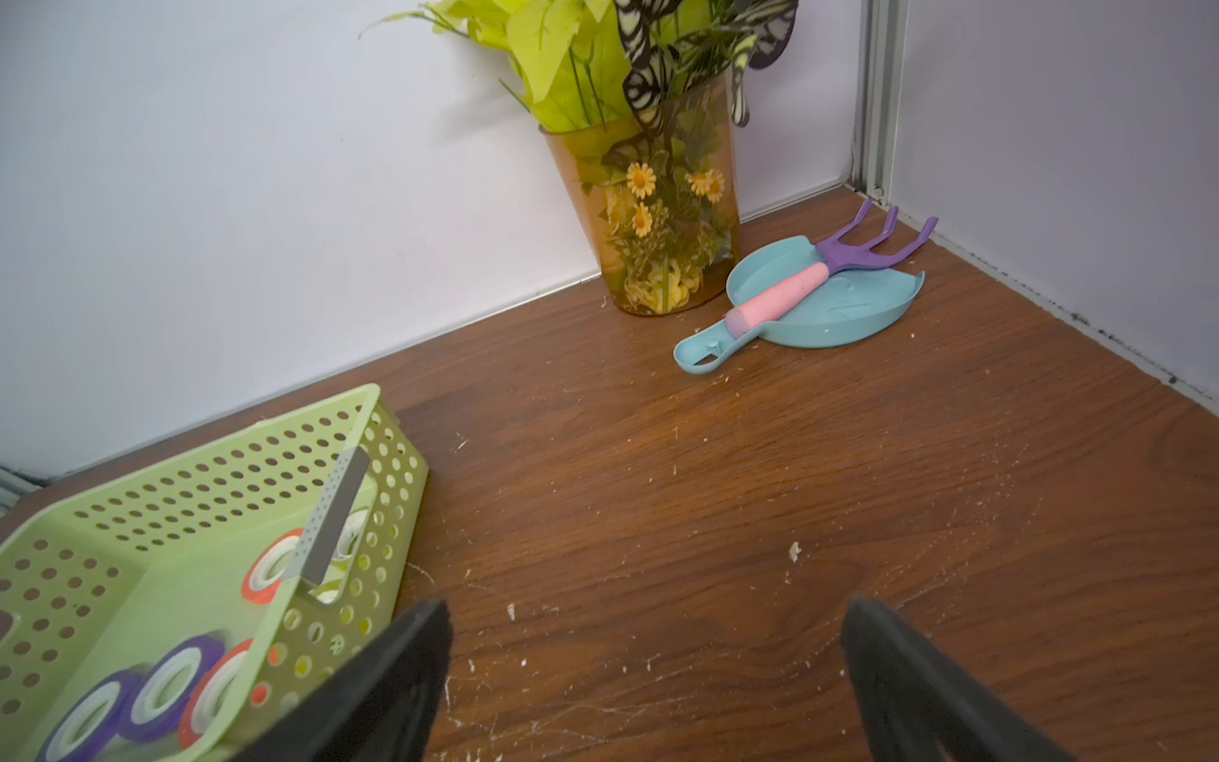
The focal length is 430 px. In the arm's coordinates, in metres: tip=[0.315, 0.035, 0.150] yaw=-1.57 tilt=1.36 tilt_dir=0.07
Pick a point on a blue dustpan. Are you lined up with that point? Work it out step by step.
Blue dustpan: pixel (861, 300)
Going straight down, the gripper lands: below the picture
Gap right in the picture ≈ 0.148 m
Gap up in the picture ≈ 0.274 m
Picture right, in the arm's axes = (cos(yaw), sin(yaw)) = (cos(-1.57), sin(-1.57)) = (0.001, -1.000)
Picture up, in the arm's axes = (-sin(yaw), cos(yaw)) = (1.000, 0.001)
Move = gap right × picture right + gap up × picture up = 0.148 × (0.001, -1.000) + 0.274 × (1.000, 0.001) = (0.274, -0.148) m
Target = tip + move = (0.315, 0.035) + (0.274, -0.148) = (0.589, -0.113) m
Distance to move = √(0.274² + (-0.148)²) = 0.311 m
Lined up (within 0.02 m)? 0.311 ≥ 0.02, so no
